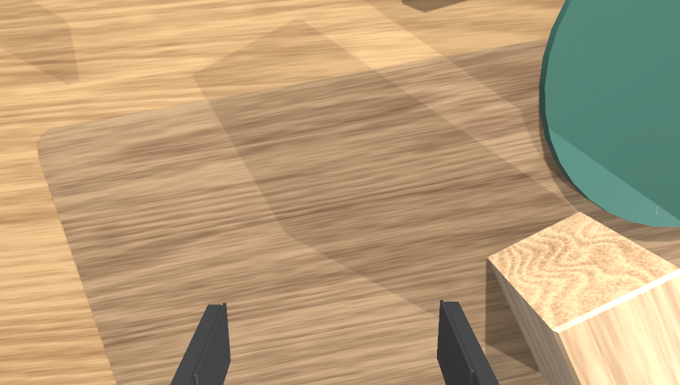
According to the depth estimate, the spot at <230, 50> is 15 cm from the camera.
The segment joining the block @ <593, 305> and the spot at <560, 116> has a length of 6 cm.
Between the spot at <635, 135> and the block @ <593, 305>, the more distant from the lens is the spot at <635, 135>.
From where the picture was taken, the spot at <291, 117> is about 15 cm away.
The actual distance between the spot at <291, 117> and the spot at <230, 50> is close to 3 cm.
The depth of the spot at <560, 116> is 15 cm.
